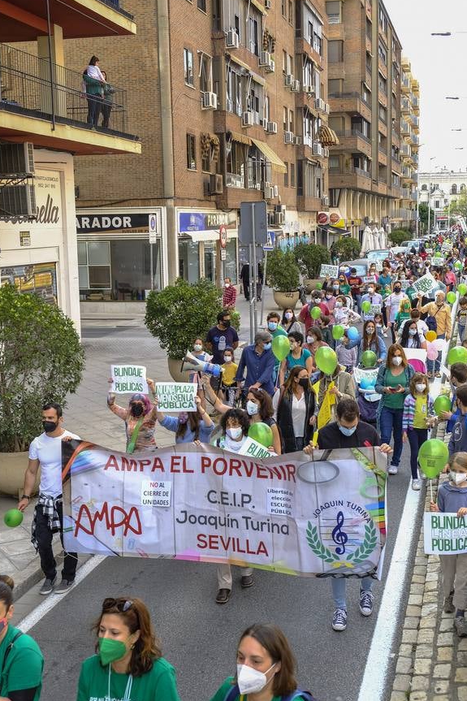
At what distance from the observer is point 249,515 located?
6.44 metres

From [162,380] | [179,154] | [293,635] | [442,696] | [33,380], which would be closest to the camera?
[442,696]

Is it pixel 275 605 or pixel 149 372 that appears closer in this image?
pixel 275 605

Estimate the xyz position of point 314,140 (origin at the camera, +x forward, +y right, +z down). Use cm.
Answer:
(5503, 543, -1401)

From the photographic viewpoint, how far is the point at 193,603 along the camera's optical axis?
21.9 ft

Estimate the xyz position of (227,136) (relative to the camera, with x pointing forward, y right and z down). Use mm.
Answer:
(33593, -232, -8718)

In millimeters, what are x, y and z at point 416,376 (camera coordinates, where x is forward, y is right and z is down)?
(9612, 2136, 304)

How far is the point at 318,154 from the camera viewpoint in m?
55.4

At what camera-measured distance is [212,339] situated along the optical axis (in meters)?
12.7

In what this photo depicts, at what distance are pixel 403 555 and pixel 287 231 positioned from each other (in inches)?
1692

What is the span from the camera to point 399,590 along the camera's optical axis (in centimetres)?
680

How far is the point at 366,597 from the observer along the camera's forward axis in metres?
6.37

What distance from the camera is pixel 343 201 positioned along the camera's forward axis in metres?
72.4

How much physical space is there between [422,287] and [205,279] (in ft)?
19.2

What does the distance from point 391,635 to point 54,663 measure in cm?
243

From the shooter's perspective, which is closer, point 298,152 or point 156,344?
point 156,344

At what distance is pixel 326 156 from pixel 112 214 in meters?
33.6

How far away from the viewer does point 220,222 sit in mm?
34393

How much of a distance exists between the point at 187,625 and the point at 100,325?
21.1 m

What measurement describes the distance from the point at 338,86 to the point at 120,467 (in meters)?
66.9

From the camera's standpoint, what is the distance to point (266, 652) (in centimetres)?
319

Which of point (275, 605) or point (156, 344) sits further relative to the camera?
point (156, 344)

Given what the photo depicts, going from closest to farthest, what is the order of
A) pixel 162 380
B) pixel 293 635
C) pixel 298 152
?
pixel 293 635 → pixel 162 380 → pixel 298 152
